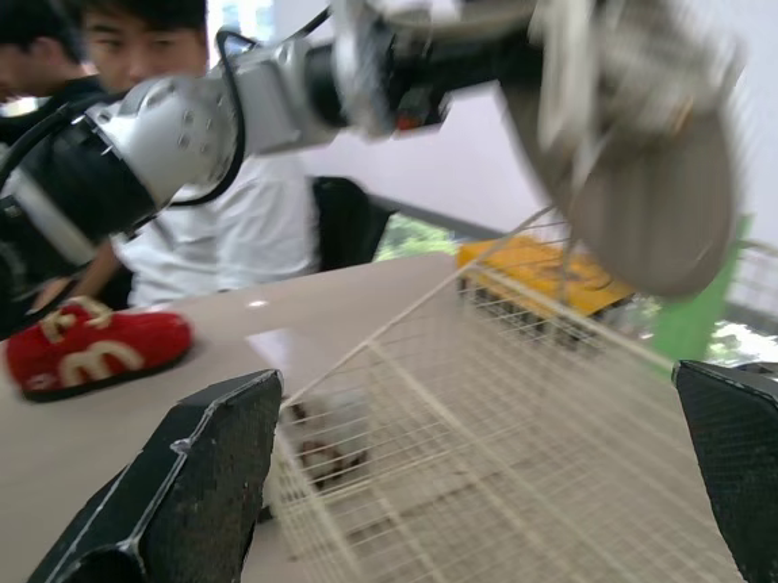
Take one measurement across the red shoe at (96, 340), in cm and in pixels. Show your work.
True size ≈ 8.5 cm
Edges: (85, 299), (109, 384)
Size in the image = √((109 - 85)² + (384 - 299)²) = 88 px
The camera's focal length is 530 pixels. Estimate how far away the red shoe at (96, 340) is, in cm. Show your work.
Distance = focal length × true size / size in the image = 530 × 8.5 / 88 = 51.2 cm
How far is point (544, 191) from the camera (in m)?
0.253
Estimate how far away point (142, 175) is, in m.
0.273
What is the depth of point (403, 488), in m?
0.383
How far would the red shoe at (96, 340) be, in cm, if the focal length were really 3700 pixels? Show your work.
Distance = focal length × true size / size in the image = 3700 × 8.5 / 88 = 357.4 cm
